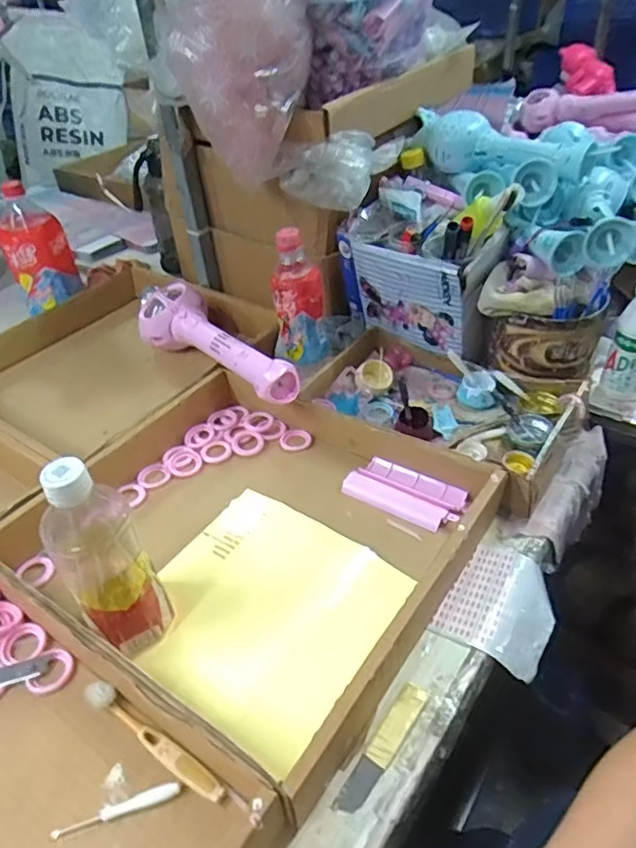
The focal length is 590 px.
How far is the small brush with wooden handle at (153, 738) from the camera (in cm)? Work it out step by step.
Opposite edges: (89, 685), (223, 800)
Real size across the view ≈ 13.0 cm
Size in pixels = √((223 − 89)² + (800 − 685)²) = 177 px
Depth = focal length × real size ÷ size in pixels = 590 × 13.0 ÷ 177 = 43.3 cm
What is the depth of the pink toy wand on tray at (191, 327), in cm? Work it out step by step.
Opposite edges: (140, 303), (300, 381)
Real size across the view ≈ 23.8 cm
Size in pixels = √((300 − 140)² + (381 − 303)²) = 178 px
Depth = focal length × real size ÷ size in pixels = 590 × 23.8 ÷ 178 = 78.9 cm
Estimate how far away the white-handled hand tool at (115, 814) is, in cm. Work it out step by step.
Opposite edges: (50, 837), (183, 785)
Real size across the view ≈ 9.7 cm
Size in pixels = √((183 − 50)² + (837 − 785)²) = 143 px
Depth = focal length × real size ÷ size in pixels = 590 × 9.7 ÷ 143 = 40.0 cm
